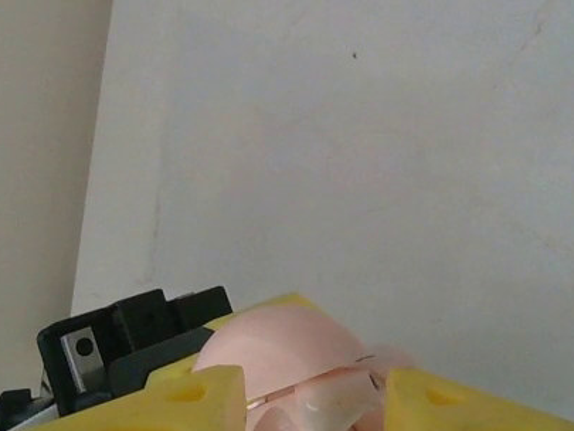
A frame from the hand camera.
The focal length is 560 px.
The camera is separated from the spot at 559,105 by two hundred thirty-four millimetres.
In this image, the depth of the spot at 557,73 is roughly two hundred thirty-five millimetres.
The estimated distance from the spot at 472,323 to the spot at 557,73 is one hundred twenty millimetres.
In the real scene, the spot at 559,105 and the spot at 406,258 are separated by one hundred eight millimetres, point to point.
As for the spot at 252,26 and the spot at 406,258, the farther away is the spot at 252,26.
